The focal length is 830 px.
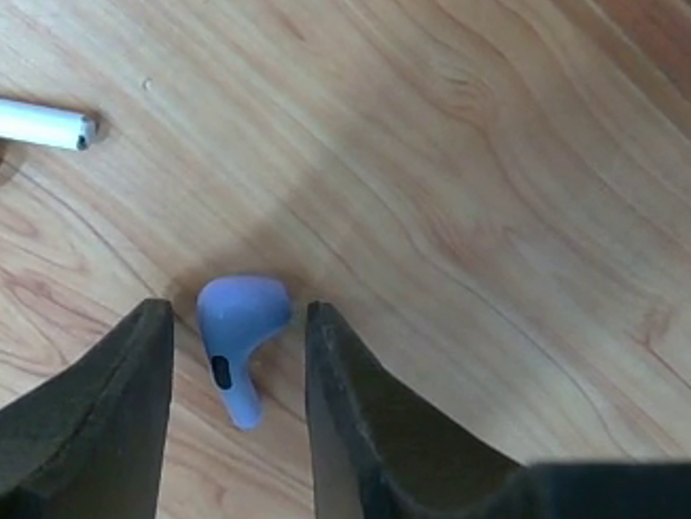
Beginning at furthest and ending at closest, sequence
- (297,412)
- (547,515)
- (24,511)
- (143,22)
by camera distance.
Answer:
1. (297,412)
2. (143,22)
3. (24,511)
4. (547,515)

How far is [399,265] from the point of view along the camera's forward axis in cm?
14.7

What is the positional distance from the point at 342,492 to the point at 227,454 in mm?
84

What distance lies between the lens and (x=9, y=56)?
0.428 feet

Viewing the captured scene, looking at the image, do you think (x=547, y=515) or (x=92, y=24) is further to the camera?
(x=92, y=24)

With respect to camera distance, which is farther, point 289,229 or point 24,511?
point 289,229

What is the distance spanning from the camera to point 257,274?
0.148 meters

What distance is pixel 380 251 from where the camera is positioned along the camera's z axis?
0.145 metres

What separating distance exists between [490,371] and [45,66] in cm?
9.5

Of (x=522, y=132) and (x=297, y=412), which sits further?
(x=297, y=412)

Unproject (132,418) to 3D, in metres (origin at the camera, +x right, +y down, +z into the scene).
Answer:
(-0.028, 0.020, 0.106)

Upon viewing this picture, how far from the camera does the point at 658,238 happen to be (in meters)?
0.144

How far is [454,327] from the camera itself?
0.152 metres

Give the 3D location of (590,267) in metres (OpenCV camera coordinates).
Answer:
(0.042, 0.001, 0.146)

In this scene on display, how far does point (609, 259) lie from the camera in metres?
0.145

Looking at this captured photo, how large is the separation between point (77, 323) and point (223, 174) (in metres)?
0.042

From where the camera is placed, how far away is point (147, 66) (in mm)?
131

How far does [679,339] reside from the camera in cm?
15.2

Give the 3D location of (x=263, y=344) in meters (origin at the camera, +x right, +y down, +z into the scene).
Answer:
(-0.015, 0.016, 0.154)

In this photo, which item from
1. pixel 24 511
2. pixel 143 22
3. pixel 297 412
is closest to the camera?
pixel 24 511

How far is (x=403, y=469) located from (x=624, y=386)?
90 mm

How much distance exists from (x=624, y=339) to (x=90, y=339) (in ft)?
0.321

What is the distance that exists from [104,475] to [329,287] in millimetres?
66
